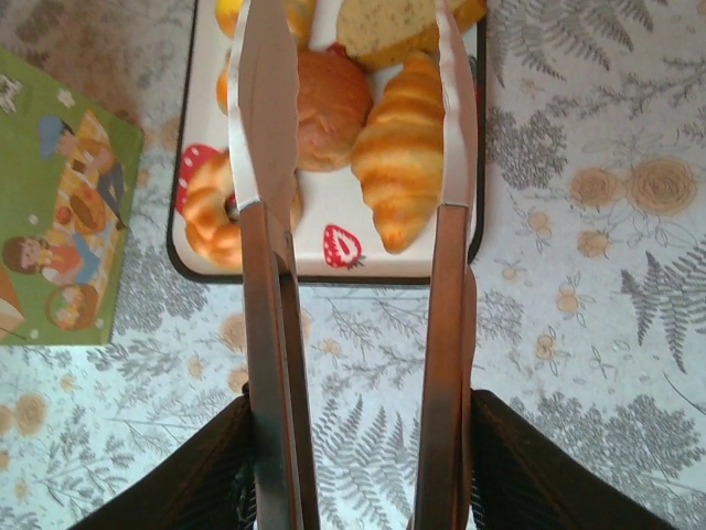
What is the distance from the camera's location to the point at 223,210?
0.359 meters

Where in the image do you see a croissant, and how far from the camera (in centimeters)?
(402,155), 28.7 centimeters

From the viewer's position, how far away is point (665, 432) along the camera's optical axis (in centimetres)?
26.3

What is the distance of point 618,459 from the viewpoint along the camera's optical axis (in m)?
0.268

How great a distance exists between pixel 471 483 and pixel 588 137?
29.3cm

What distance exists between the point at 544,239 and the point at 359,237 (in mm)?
134

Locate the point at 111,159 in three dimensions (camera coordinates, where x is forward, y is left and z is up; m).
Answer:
(0.388, 0.221, 0.100)

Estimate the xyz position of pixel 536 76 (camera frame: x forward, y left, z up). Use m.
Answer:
(0.318, -0.136, 0.143)

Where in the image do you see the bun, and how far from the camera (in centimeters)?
(331,105), 31.0 centimeters

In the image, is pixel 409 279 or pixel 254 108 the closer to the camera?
pixel 254 108

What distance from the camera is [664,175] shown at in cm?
28.3

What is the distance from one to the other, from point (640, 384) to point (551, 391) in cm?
5.3

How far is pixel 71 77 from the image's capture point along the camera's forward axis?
1.527 ft

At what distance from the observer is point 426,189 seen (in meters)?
0.292

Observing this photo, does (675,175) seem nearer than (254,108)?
No

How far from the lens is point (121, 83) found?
442 millimetres

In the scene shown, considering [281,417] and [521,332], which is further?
[521,332]

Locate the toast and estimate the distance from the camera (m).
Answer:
(392, 28), 0.325 m

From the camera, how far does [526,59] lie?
0.322 meters

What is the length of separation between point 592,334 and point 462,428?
24.2cm

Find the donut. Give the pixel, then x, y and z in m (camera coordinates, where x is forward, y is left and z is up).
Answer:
(210,210), at (0.355, 0.120, 0.049)
